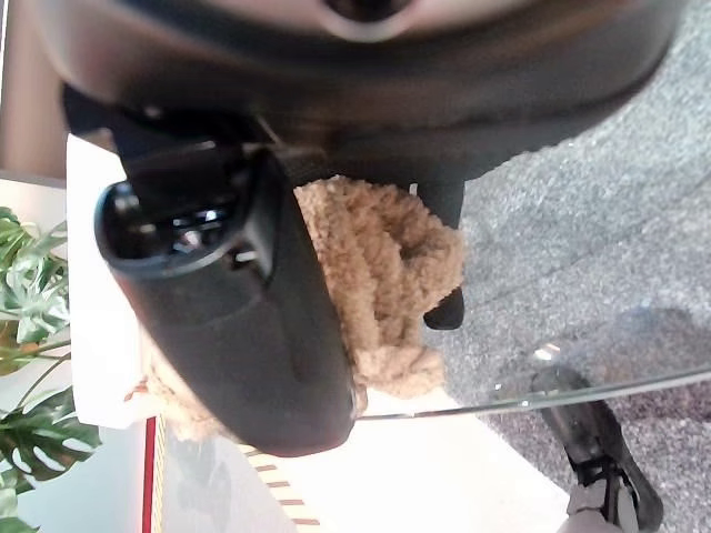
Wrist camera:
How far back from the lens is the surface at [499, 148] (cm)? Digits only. 6.3
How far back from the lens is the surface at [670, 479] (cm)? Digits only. 39.5
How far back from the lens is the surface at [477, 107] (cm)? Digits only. 5.3
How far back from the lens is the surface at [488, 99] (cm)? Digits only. 5.1
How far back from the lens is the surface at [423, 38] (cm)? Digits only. 4.3
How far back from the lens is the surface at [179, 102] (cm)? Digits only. 5.4
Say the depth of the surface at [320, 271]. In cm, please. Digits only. 7.7
